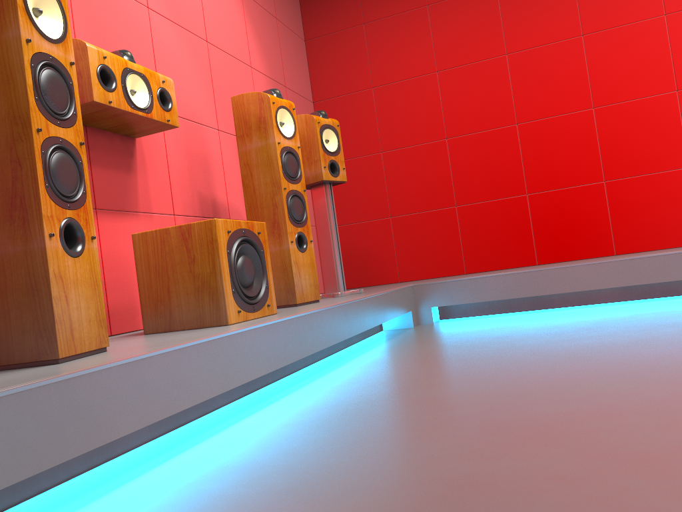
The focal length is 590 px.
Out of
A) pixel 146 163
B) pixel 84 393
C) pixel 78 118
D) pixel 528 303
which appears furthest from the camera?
pixel 528 303

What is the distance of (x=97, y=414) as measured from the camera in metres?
1.15

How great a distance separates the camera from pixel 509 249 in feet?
13.7

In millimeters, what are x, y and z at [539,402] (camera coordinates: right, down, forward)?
(475, 350, 1416)

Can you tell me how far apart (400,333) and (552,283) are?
90 cm

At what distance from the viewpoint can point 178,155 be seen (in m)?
2.88

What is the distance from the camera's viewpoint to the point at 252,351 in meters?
1.73

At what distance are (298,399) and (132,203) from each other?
1218mm

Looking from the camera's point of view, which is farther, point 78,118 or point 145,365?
point 78,118

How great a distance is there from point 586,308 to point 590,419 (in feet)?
7.33

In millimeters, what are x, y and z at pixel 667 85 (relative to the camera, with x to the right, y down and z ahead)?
(2112, -1100, 3818)

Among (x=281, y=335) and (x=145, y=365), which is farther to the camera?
(x=281, y=335)

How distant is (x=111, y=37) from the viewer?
2539mm

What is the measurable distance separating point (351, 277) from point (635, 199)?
206 cm

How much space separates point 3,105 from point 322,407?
1.12 m

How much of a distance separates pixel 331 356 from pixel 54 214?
1580mm

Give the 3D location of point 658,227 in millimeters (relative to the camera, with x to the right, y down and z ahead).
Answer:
(2069, -189, 3850)

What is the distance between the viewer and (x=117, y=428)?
119 centimetres

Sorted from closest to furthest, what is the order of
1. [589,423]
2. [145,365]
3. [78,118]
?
[589,423]
[145,365]
[78,118]

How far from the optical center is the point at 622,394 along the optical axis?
1386 mm

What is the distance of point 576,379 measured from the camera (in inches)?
63.3

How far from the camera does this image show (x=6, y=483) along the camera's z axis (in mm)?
950

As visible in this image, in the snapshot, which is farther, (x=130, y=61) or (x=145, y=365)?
(x=130, y=61)
